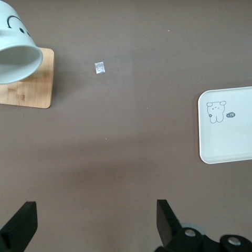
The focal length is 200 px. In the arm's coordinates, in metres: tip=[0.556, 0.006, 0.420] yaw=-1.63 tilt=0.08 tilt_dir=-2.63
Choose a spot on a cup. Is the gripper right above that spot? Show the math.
Cup: pixel (9, 44)
Spot straight below the gripper: (101, 127)
Error right in the image ≈ -0.115 m
Error up in the image ≈ 0.156 m
Image right, in the arm's axes = (cos(yaw), sin(yaw)) = (cos(-1.63), sin(-1.63)) = (-0.059, -0.998)
Image up, in the arm's axes = (-sin(yaw), cos(yaw)) = (0.998, -0.059)
Move = error right × image right + error up × image up = -0.115 × (-0.059, -0.998) + 0.156 × (0.998, -0.059) = (0.162, 0.106) m
Goal = tip + move = (0.556, 0.006) + (0.162, 0.106) = (0.718, 0.112) m
Distance to move = √(0.162² + 0.106²) = 0.194 m
Lined up (within 0.02 m)? 0.194 ≥ 0.02, so no
